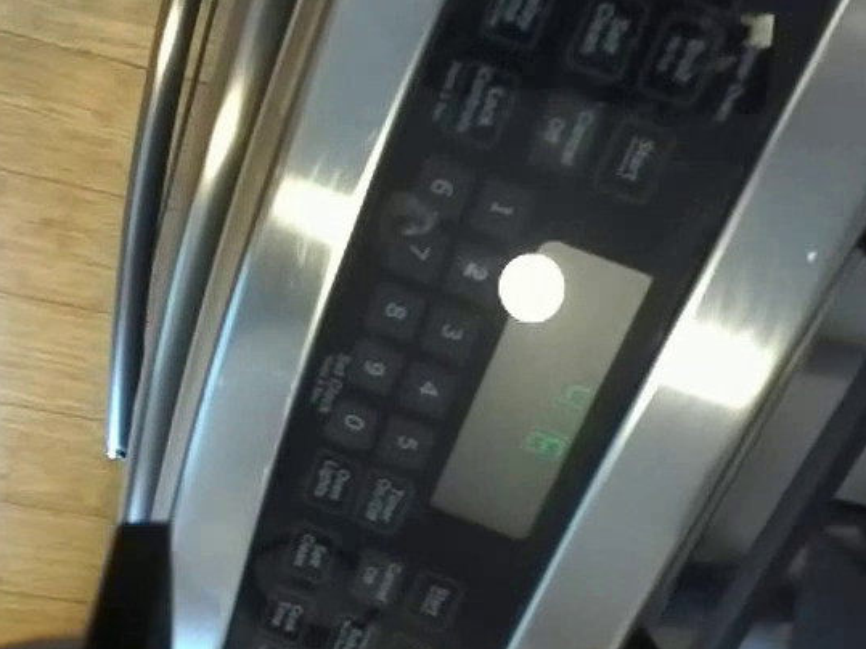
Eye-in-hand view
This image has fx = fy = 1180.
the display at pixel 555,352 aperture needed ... 32 millimetres
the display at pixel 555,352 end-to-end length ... 89 millimetres
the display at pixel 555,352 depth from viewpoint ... 333 millimetres
